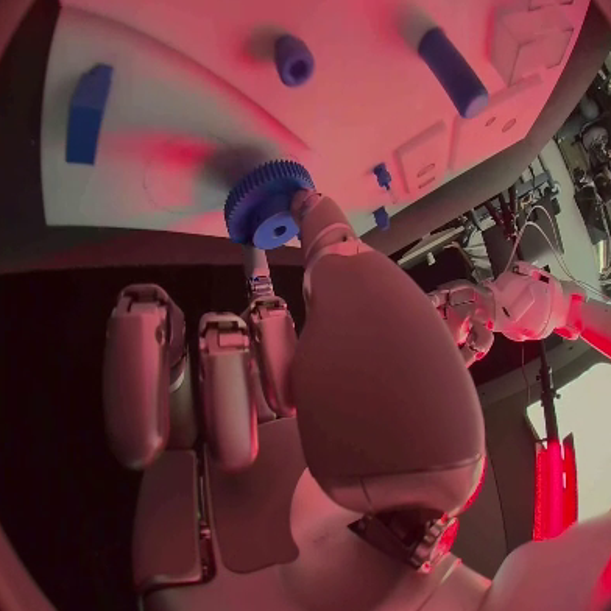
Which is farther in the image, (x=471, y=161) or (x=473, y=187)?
(x=473, y=187)

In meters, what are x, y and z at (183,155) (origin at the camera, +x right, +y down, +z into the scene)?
(-0.068, -0.065, 0.092)

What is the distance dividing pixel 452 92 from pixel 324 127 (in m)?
0.071

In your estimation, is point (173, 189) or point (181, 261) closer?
point (173, 189)

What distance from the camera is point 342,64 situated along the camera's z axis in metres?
0.067

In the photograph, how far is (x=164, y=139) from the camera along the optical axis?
0.255 ft

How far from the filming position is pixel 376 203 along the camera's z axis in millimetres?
255

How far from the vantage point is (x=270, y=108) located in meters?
0.078

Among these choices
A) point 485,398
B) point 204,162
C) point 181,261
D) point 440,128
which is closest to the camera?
point 204,162

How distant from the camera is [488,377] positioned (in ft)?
7.019

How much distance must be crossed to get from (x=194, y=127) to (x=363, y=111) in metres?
0.096

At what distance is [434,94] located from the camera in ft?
0.326

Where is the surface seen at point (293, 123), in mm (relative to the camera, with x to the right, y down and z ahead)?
(-6, -75, 93)

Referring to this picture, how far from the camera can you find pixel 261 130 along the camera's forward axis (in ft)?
0.330

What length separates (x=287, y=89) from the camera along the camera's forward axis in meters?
0.072

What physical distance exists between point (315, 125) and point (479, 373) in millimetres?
3300

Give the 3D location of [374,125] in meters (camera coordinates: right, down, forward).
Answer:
(0.048, -0.100, 0.120)

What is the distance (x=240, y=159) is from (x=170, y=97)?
0.056 m

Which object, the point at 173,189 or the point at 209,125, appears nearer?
the point at 209,125

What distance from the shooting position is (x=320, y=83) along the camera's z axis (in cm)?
7.5

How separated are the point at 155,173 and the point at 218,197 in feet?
0.165

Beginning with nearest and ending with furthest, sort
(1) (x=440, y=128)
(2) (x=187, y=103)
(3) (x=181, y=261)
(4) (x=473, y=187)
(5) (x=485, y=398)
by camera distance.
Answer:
(2) (x=187, y=103), (1) (x=440, y=128), (3) (x=181, y=261), (4) (x=473, y=187), (5) (x=485, y=398)

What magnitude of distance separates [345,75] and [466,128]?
15.4cm
